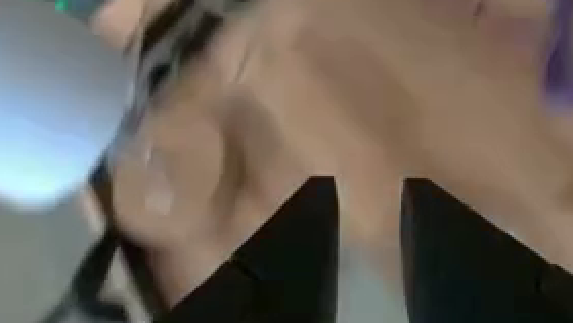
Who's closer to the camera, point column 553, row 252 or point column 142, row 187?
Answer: point column 553, row 252
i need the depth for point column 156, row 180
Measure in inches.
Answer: approximately 26.6 inches
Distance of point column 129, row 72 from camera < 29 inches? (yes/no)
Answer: yes
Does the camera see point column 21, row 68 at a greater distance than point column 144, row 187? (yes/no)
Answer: no
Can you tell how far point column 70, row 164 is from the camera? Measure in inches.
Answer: approximately 19.9 inches
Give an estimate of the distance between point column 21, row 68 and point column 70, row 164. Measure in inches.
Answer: approximately 3.4 inches
